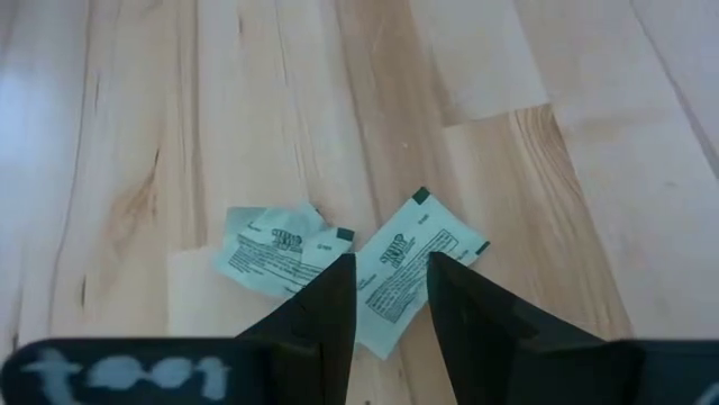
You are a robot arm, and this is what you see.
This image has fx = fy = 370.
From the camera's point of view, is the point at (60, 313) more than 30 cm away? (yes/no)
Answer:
no
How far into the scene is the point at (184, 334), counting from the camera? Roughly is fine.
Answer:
approx. 15 cm
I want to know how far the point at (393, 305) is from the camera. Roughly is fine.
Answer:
approx. 13 cm
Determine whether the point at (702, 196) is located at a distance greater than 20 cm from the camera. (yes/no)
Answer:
no
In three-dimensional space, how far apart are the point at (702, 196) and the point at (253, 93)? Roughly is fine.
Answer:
approx. 19 cm
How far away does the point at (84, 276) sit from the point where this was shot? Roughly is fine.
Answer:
approx. 17 cm
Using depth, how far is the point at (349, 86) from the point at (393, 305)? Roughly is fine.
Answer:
approx. 10 cm
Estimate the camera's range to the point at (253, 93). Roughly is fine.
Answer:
approx. 18 cm
